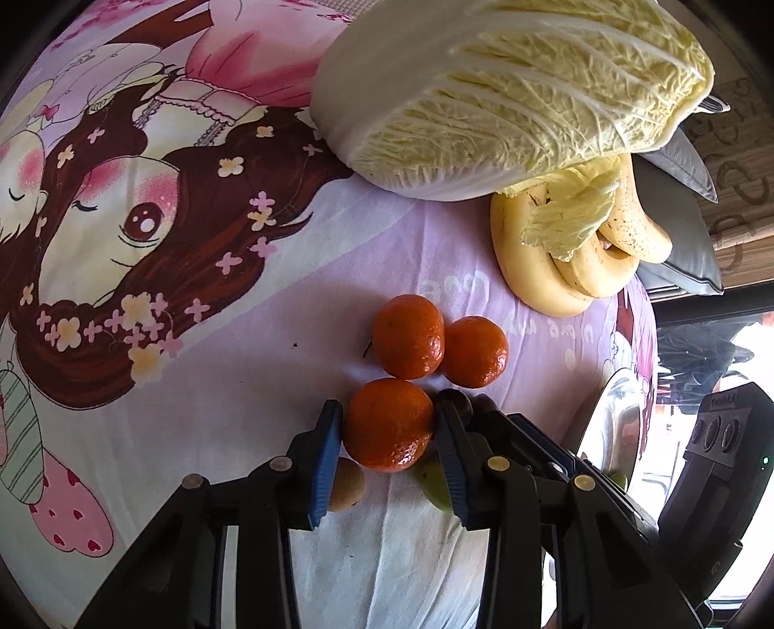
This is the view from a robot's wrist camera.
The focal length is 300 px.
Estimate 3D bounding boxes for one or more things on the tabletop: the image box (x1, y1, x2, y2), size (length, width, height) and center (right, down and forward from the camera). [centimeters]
- brown round fruit: [372, 295, 444, 380], [3.6, 2.7, 2.7], [0.6, 1.0, 13.1] cm

